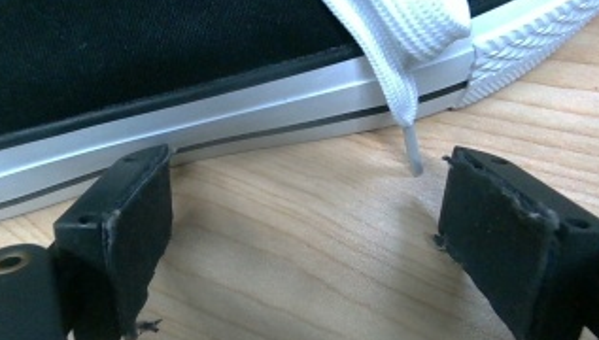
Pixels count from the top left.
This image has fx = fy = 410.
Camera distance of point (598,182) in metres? 0.120
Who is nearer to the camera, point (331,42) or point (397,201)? point (331,42)
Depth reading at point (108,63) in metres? 0.086
